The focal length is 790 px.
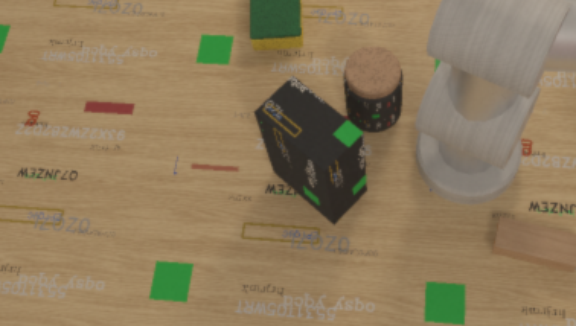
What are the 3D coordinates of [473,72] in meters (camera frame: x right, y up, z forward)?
(0.172, 0.084, 0.723)

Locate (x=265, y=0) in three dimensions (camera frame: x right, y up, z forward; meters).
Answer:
(-0.030, 0.216, 1.047)

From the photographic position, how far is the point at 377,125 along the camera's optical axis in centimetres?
96.6

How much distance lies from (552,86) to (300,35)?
1.080ft

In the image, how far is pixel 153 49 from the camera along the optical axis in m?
1.076

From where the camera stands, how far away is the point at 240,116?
1.020 meters

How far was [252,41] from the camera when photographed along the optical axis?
1.035m

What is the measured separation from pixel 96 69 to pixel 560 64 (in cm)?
62.3

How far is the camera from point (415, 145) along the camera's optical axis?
97.7 cm

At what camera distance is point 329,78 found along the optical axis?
1028 mm

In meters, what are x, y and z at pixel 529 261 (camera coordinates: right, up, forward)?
(0.276, -0.112, 0.900)

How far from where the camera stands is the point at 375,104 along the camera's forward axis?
35.98 inches

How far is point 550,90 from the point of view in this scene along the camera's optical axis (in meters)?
0.986

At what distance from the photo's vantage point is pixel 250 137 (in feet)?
3.301
